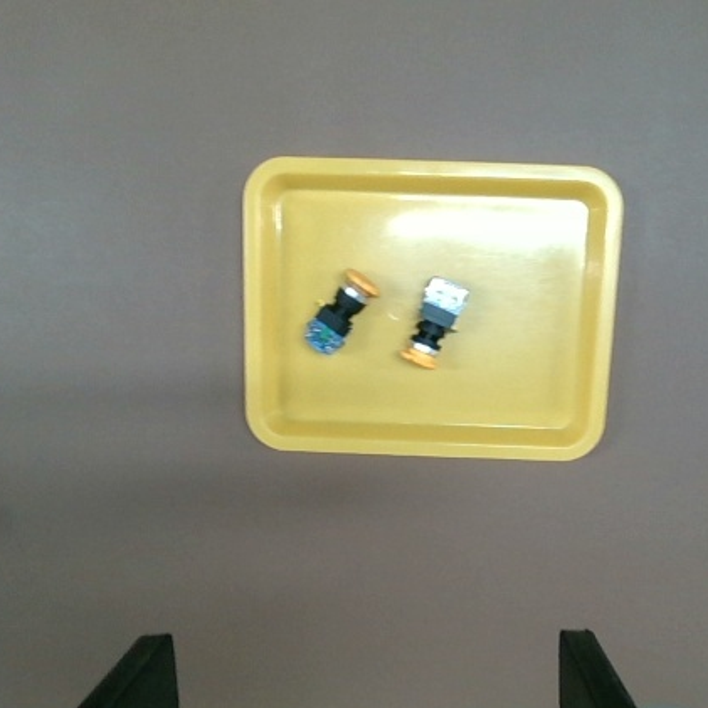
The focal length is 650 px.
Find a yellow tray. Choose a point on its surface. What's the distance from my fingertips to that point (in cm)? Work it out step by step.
Where the fingertips would meet: at (368, 643), depth: about 16.4 cm
Yellow tray: at (520, 234), depth: about 59.9 cm
Forward = object depth - fingertip depth = 59.9 - 16.4 = 43.5 cm
Right of the fingertips: about 11.2 cm
Down from the fingertips: about -21.8 cm
Straight-line distance = sqrt(forward^2 + right^2 + down^2) = sqrt(43.5^2 + 11.2^2 + (-21.8)^2) = 49.9 cm
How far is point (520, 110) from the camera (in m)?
0.577
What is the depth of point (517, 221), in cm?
59.7
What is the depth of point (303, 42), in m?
0.573
